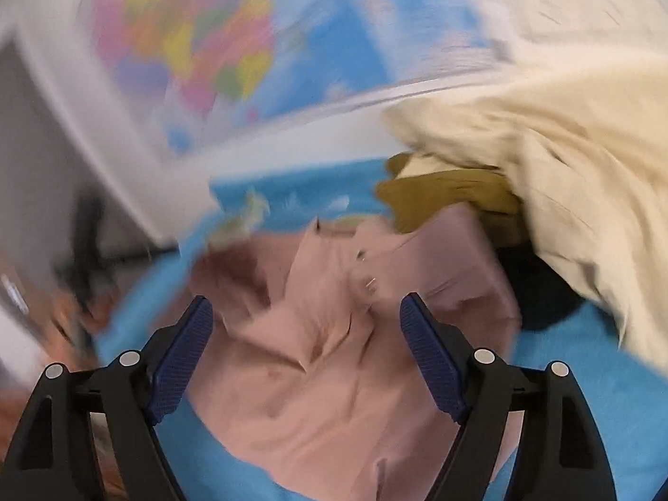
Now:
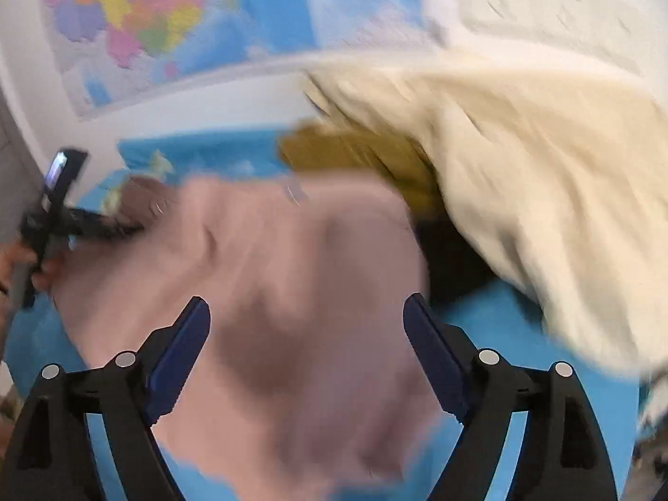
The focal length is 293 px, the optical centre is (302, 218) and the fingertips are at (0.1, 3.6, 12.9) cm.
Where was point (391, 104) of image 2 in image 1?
[471, 138]
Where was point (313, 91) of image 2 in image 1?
[397, 126]
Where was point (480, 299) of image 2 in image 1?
[569, 326]
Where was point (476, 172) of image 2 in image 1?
[553, 201]
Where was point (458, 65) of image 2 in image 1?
[526, 81]
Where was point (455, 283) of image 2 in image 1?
[552, 311]
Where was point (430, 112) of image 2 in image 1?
[508, 143]
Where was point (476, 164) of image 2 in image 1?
[553, 193]
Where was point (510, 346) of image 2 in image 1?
[587, 367]
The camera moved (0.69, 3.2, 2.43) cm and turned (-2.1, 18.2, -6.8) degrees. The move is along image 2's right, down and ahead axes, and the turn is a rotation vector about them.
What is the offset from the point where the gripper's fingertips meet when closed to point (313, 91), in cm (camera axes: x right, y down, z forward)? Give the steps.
Match in image 1: (397, 126)
Lens distortion: too large to triangulate
Depth by eye ≈ 30.7 cm
Right of the camera ≈ 1.2 cm
Down from the camera ≈ -14.3 cm
Offset = (right, down, depth) - fingertips = (1.2, -14.3, 30.7) - (0.1, 3.6, 12.9) = (1.1, -17.9, 17.8) cm
Between the fingers? no
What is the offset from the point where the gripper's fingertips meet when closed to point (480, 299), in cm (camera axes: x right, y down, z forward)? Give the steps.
Match in image 1: (569, 326)
Lens distortion: too large to triangulate
Depth by eye ≈ 17.7 cm
Right of the camera ≈ 12.9 cm
Down from the camera ≈ 5.8 cm
Offset = (right, down, depth) - fingertips = (12.9, 5.8, 17.7) - (0.1, 3.6, 12.9) = (12.8, 2.2, 4.8) cm
Between the fingers? no
